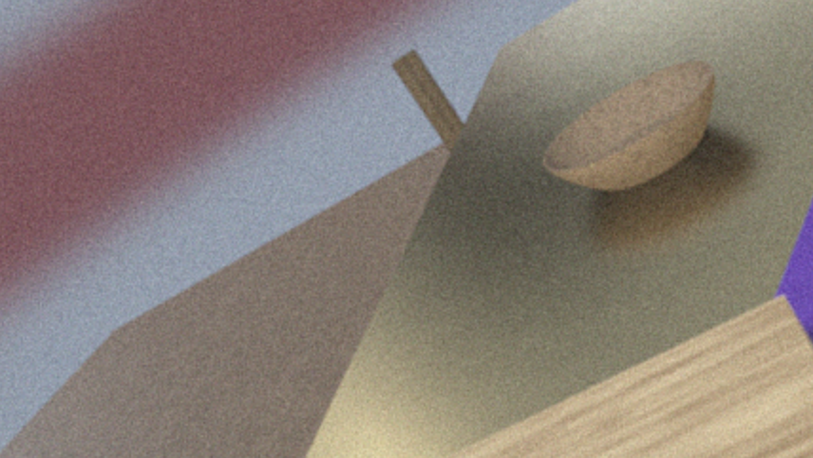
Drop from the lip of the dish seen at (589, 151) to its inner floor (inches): 0.9
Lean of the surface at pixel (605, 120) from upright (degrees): 32
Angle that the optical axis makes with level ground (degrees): 15
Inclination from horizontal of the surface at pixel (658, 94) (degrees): 56
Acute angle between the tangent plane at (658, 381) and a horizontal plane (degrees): 0
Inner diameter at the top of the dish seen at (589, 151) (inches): 3.8
